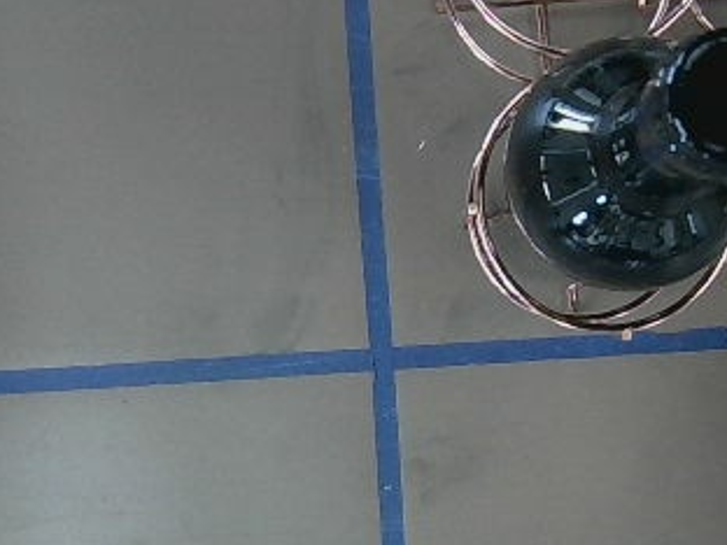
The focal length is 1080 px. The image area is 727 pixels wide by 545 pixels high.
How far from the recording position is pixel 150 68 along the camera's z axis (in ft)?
1.53

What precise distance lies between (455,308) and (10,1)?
0.22m

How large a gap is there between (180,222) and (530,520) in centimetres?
19.5

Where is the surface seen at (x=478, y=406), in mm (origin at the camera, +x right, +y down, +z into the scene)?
(49, 57, 459)

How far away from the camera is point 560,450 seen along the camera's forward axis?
457 mm

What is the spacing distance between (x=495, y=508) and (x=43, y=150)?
0.787 ft

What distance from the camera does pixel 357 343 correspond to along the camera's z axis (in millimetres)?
462

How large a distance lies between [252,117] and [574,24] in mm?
139

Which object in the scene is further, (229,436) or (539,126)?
(229,436)

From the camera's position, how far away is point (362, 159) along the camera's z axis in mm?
461

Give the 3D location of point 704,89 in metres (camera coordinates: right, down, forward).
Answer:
(0.066, -0.036, 0.205)

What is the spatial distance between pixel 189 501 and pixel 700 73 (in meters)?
0.33

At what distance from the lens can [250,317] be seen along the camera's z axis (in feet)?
1.53

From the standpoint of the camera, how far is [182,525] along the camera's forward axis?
0.47 meters

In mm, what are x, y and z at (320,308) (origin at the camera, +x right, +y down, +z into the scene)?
(-18, 15, 463)

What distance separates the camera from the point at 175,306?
467mm

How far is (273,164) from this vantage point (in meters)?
0.46

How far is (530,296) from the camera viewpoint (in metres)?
0.43

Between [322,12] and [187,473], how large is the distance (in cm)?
20.1

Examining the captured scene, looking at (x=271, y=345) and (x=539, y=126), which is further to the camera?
(x=271, y=345)

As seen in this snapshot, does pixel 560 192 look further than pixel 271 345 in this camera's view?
No
